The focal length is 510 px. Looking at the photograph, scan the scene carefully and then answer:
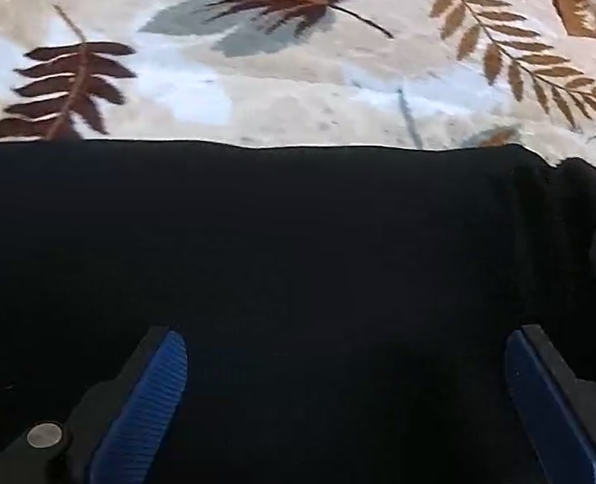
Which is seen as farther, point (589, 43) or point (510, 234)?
point (589, 43)

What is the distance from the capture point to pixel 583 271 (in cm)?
16.2

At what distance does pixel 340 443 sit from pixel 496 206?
4.19 inches

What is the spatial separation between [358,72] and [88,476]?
23.5 centimetres

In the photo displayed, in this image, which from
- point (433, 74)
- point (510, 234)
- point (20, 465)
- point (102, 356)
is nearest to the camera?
point (20, 465)

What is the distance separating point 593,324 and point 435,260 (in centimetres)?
6.3

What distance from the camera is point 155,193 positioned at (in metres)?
0.160

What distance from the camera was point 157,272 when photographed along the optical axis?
0.486ft

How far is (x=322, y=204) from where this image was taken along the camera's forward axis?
0.172 metres

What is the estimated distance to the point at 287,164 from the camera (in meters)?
0.179

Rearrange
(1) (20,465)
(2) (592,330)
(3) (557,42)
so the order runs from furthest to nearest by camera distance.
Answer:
(3) (557,42) > (2) (592,330) > (1) (20,465)

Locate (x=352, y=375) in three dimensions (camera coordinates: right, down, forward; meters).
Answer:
(0.016, 0.040, 0.147)

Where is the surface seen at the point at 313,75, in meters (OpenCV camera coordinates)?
(0.007, -0.084, 0.247)

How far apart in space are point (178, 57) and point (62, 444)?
207mm

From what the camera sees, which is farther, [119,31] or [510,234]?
[119,31]

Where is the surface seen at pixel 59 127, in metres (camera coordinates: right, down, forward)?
(-0.106, -0.048, 0.201)

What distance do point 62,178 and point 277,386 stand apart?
0.095 m

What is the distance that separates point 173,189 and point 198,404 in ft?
0.228

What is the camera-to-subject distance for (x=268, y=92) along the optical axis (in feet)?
0.769

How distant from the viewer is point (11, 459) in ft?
0.225

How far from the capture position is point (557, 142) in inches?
10.23

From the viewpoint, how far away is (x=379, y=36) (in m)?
0.282

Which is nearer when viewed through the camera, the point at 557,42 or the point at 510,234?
the point at 510,234
